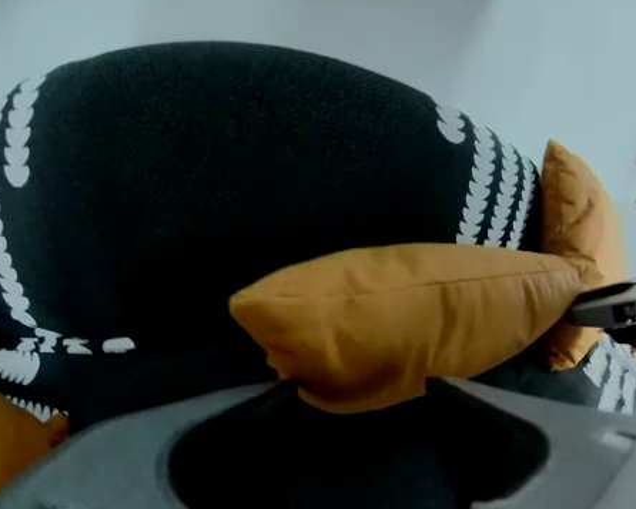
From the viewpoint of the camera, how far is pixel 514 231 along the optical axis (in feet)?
0.843

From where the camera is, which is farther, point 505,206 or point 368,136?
point 505,206

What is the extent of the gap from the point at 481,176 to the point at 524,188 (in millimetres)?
109

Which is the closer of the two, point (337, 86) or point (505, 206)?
point (337, 86)

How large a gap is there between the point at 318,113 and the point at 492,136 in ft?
0.787

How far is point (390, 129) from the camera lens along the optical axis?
0.189m

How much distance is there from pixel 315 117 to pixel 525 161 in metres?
0.328

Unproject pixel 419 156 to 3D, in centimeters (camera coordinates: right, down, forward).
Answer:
(10.2, -10.6, 20.1)

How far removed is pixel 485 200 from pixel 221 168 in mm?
302

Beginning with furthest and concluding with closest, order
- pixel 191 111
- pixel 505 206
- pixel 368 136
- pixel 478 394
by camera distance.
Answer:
pixel 505 206
pixel 368 136
pixel 191 111
pixel 478 394

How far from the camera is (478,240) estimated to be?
0.246 m

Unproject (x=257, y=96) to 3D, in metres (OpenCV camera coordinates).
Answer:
(-0.054, -0.131, 0.163)

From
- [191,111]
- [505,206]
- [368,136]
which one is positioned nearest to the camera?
[191,111]

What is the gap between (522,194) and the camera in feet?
0.781

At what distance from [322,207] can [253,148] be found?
0.078 metres

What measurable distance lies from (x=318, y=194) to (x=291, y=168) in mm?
32

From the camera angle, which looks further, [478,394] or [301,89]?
[301,89]

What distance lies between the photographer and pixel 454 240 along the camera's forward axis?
0.238 meters

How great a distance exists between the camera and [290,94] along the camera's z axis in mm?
168

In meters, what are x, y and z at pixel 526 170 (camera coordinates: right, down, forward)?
(0.315, -0.146, 0.232)

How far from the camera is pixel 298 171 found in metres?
0.187

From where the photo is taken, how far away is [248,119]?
0.167m

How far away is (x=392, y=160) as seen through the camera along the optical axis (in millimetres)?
198
